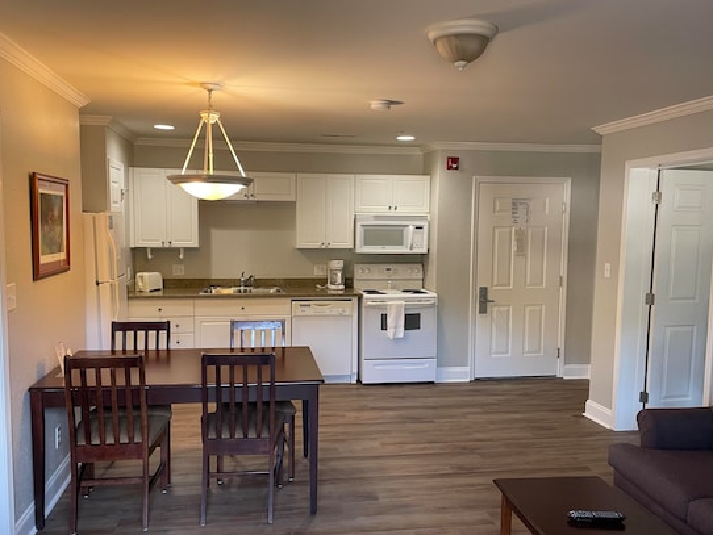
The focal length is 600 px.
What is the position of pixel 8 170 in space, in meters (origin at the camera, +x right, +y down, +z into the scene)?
(-1.67, -0.47, 2.88)

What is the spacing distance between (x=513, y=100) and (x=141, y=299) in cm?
376

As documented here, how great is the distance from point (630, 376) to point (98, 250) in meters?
4.18

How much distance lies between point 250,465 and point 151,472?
63 cm

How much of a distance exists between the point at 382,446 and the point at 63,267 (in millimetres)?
2501

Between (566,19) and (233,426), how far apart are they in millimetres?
2494

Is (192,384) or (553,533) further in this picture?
(192,384)

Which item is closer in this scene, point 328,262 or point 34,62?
point 34,62

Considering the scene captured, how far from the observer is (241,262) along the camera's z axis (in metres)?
6.53

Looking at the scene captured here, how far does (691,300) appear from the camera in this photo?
4.80 m

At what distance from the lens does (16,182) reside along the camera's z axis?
2.97m

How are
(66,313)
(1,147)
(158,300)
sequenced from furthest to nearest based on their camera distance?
(158,300), (66,313), (1,147)

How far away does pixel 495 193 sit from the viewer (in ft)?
20.3

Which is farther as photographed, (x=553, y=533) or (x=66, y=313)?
(x=66, y=313)

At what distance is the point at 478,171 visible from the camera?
6.12 m

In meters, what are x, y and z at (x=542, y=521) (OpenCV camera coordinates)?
(0.76, 1.04, 2.44)

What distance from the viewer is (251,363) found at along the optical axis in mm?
3087

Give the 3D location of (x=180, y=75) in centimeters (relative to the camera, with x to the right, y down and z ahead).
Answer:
(-100, -109, 343)

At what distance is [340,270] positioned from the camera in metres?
6.42

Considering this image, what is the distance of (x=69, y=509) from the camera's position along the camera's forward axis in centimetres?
335

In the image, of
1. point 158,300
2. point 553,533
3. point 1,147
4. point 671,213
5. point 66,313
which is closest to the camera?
point 553,533

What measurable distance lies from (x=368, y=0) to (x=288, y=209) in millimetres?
4401

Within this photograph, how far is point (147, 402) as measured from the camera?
10.6ft
